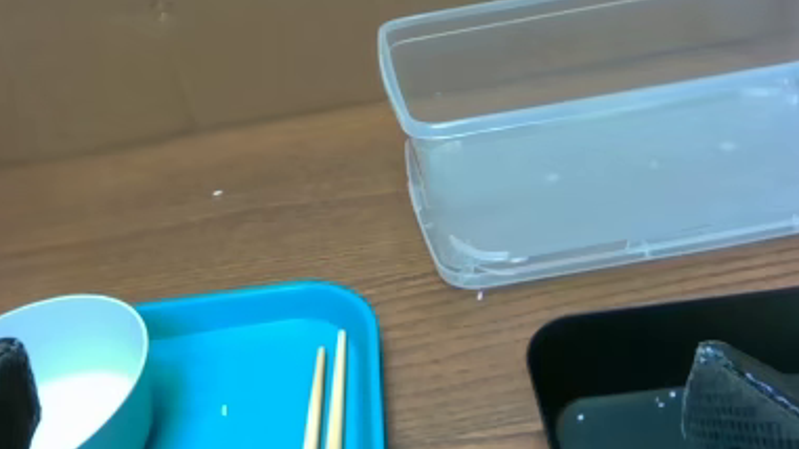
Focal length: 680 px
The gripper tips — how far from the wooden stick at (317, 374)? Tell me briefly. About 254 mm.
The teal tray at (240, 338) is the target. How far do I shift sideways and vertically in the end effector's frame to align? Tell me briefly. The gripper should go 65 mm left and 189 mm down.
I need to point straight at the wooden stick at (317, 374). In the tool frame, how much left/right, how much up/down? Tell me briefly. It's 20 mm left and 177 mm down.
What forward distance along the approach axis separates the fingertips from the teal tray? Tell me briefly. 219 mm ahead.
